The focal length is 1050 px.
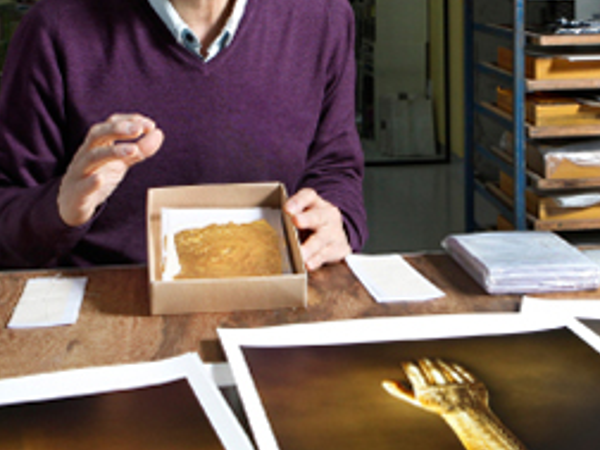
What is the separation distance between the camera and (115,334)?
1051mm

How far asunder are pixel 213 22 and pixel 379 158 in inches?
206

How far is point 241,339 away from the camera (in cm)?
99

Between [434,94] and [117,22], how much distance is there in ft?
18.0

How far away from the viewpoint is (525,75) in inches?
124

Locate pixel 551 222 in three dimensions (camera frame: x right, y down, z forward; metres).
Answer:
(0.75, -0.01, 3.13)

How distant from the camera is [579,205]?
3161 mm

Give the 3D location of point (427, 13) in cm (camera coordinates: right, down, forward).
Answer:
(83, -138, 675)

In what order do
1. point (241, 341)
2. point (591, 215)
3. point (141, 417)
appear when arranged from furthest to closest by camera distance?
1. point (591, 215)
2. point (241, 341)
3. point (141, 417)

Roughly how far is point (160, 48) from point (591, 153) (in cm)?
187

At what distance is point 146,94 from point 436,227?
3531 mm

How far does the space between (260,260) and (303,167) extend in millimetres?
544

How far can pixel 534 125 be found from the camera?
3.13m

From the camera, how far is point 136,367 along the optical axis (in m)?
0.93

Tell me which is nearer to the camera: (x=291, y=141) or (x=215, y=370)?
(x=215, y=370)

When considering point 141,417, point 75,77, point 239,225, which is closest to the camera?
point 141,417

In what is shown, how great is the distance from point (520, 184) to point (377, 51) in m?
3.74

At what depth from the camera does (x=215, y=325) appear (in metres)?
1.07

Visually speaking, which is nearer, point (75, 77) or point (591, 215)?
point (75, 77)

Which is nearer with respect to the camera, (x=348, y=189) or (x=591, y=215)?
(x=348, y=189)

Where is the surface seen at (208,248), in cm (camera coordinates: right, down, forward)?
(-10, 3, 117)

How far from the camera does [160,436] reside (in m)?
0.79

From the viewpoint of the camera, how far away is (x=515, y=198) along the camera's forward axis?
10.8 ft
